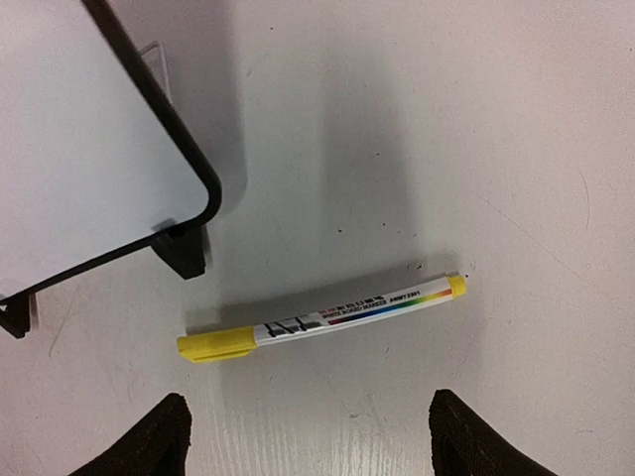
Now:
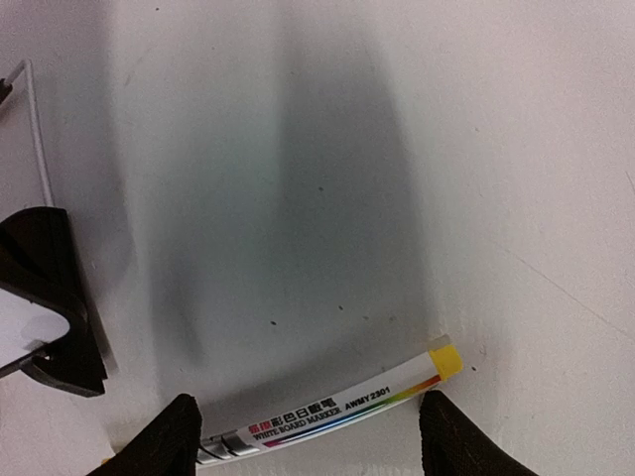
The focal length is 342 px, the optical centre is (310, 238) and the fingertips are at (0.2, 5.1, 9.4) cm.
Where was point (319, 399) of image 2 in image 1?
[372, 296]
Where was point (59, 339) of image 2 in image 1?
[187, 221]
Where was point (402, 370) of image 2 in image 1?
[428, 282]
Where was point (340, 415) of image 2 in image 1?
[386, 305]
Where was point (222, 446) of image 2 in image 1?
[296, 324]
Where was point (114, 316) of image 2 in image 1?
[220, 225]
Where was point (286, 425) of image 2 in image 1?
[347, 309]
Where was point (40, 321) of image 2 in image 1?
[185, 199]
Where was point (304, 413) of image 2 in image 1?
[361, 302]
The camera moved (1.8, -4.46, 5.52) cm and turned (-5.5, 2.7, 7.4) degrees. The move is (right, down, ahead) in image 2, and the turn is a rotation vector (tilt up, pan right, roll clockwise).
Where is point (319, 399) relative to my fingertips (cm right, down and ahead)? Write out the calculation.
In image 1: (372, 296)
Lens distortion: too large to triangulate
Depth ≈ 10.2 cm
Right of the camera ≈ 0.3 cm
Down from the camera ≈ 5.2 cm
Offset = (right, down, depth) - fingertips = (0.3, 5.2, 10.2) - (0.2, 5.1, 9.4) = (0.1, 0.1, 0.8) cm
Between the fingers? maybe
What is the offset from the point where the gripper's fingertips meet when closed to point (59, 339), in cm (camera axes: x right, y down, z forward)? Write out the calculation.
In image 1: (187, 221)
Lens distortion: too large to triangulate
Depth ≈ 8.8 cm
Right of the camera ≈ -8.3 cm
Down from the camera ≈ 3.3 cm
Offset = (right, down, depth) - fingertips = (-8.3, 3.3, 8.8) - (0.2, 5.1, 9.4) = (-8.5, -1.8, -0.6) cm
Between the fingers? no
